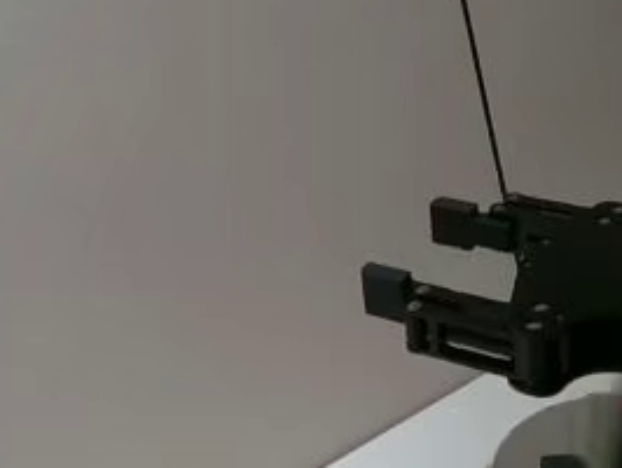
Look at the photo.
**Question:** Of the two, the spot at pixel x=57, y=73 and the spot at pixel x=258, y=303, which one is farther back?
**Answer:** The spot at pixel x=258, y=303

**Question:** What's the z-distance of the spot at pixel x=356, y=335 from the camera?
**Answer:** 0.61 metres

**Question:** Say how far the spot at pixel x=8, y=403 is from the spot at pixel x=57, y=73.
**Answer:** 0.18 metres

